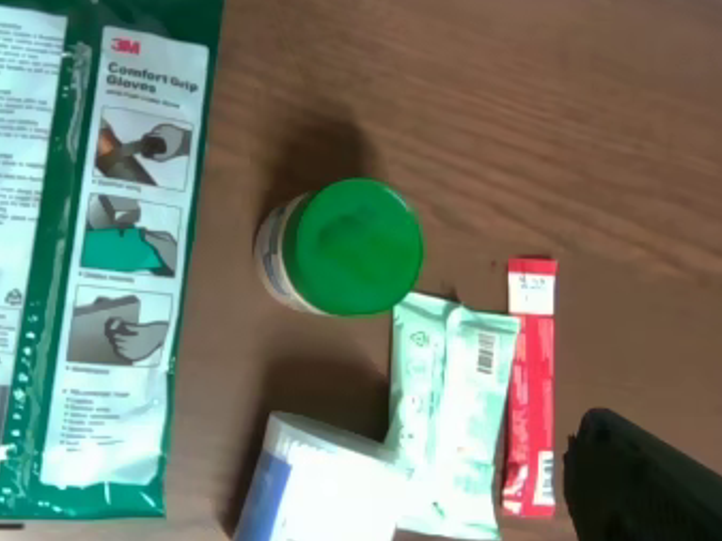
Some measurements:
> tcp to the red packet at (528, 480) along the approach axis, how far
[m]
approx. 0.232 meters
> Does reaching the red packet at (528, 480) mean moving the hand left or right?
right
